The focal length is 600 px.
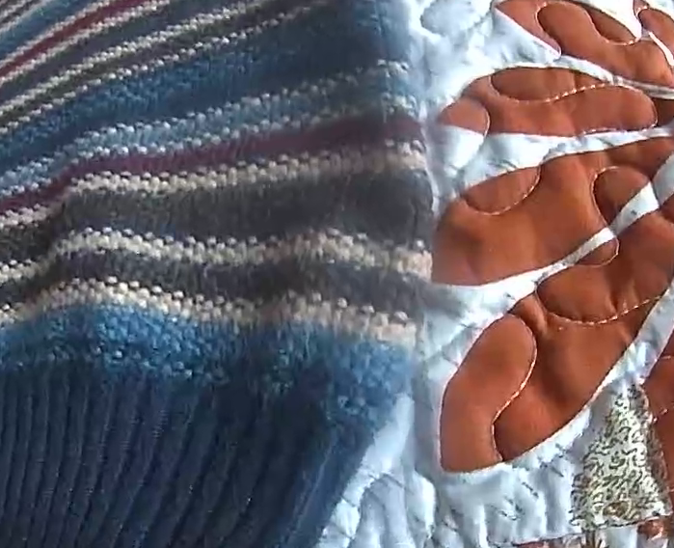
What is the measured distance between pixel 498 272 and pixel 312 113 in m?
0.070

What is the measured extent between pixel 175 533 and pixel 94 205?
0.108 m

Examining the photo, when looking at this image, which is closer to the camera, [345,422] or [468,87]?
[345,422]

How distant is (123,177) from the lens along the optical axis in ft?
0.606

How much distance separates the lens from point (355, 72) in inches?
6.54

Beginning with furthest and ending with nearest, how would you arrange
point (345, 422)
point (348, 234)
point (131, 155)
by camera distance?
point (131, 155) > point (348, 234) > point (345, 422)

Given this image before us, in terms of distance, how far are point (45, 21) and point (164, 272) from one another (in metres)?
0.200

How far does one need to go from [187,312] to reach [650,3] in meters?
0.174

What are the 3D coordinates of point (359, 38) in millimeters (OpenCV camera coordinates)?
(8, -72, 170)

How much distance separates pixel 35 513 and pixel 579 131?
7.38 inches

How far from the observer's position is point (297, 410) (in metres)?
0.132

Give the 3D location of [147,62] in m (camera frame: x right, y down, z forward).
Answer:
(-0.070, -0.086, 0.213)

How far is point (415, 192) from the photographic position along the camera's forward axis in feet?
0.489

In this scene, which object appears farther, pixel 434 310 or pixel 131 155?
pixel 131 155

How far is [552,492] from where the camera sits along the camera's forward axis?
0.111 metres

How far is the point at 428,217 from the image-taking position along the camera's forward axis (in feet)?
0.493

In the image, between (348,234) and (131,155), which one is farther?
(131,155)

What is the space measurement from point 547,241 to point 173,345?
0.100m

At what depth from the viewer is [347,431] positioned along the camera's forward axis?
0.128m

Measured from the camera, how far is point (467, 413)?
0.128m

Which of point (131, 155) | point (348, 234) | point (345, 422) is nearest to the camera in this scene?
point (345, 422)

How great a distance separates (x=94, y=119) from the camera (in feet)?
0.680

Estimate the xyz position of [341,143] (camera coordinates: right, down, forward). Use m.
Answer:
(0.002, -0.036, 0.160)
